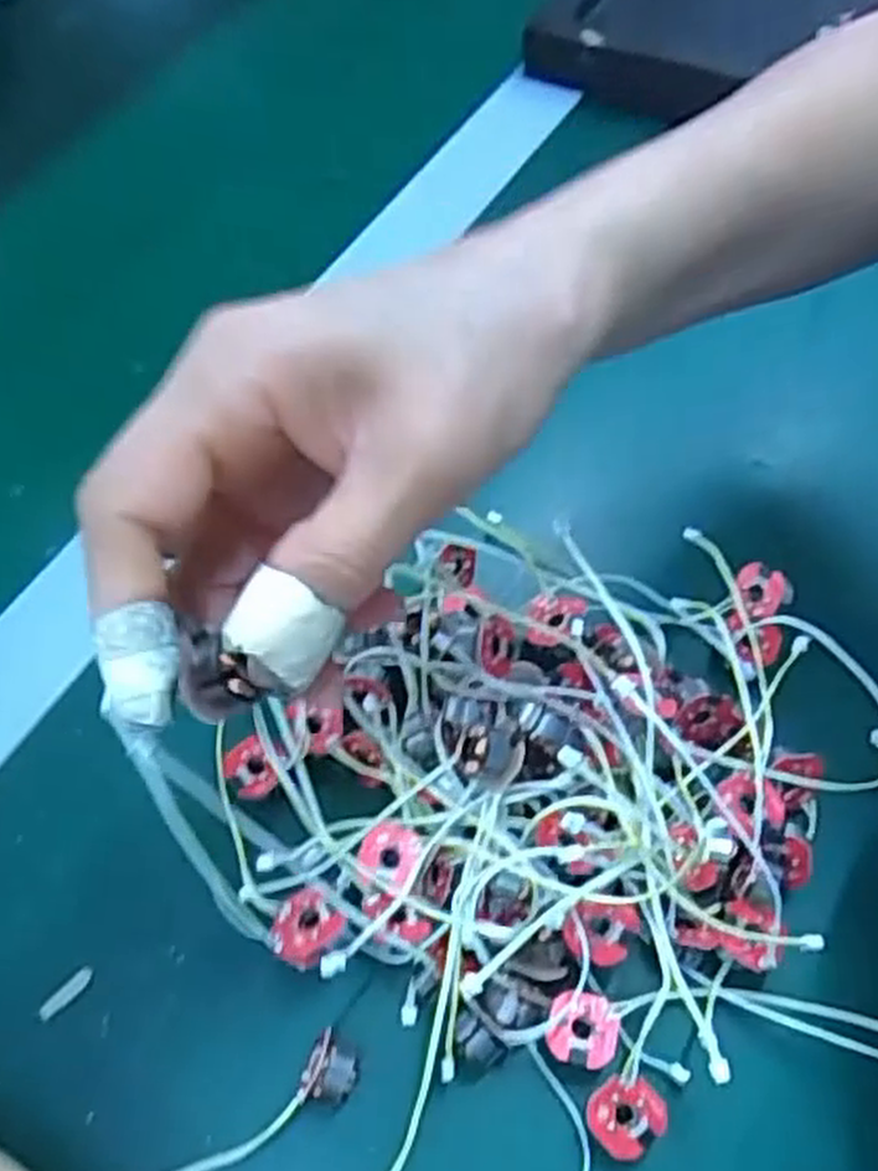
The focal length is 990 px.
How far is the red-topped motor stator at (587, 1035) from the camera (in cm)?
27.8
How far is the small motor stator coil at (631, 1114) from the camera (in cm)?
26.7
